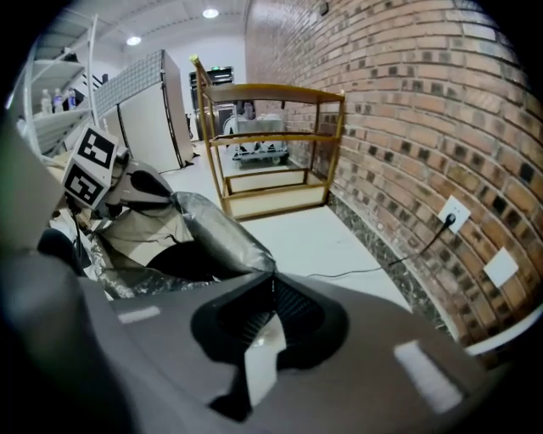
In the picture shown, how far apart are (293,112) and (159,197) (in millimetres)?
1350

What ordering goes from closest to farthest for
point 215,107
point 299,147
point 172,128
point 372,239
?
point 372,239, point 299,147, point 172,128, point 215,107

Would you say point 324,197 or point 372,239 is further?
point 324,197

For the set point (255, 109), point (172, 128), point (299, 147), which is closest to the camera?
point (299, 147)

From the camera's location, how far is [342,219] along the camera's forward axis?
74.0 centimetres

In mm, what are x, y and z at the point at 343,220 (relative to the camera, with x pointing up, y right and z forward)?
(-44, 426, 734)

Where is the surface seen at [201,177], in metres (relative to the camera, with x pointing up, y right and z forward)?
(0.426, -0.850, 1.368)

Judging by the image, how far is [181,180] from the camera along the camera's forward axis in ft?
4.367

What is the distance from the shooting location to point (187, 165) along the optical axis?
1794 millimetres

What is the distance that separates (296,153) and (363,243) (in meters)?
1.012

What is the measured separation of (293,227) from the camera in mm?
721

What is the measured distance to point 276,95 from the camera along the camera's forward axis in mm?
493

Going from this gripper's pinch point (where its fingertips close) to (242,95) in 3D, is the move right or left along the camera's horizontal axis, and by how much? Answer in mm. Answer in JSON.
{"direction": "left", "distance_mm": 139}

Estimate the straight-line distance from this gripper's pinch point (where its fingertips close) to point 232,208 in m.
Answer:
0.611

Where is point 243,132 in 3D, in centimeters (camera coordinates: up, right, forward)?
(82.6, -30.5, 116.6)

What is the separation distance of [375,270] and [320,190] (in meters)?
0.533

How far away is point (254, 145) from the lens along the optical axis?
130.1 cm

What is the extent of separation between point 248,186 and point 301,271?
2.215 ft

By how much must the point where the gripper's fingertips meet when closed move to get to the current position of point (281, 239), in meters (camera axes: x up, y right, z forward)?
(-0.080, 0.045, 0.550)

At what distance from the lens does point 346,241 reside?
630mm

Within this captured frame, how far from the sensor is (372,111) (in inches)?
15.21

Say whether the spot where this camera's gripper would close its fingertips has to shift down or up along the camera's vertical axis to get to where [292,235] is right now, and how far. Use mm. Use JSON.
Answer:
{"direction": "down", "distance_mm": 62}

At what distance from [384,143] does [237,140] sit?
61.7cm

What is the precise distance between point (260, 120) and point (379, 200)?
1.261 m

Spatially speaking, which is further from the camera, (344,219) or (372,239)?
(344,219)

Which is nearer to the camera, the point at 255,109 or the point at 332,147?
the point at 332,147

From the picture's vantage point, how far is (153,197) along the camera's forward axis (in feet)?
0.573
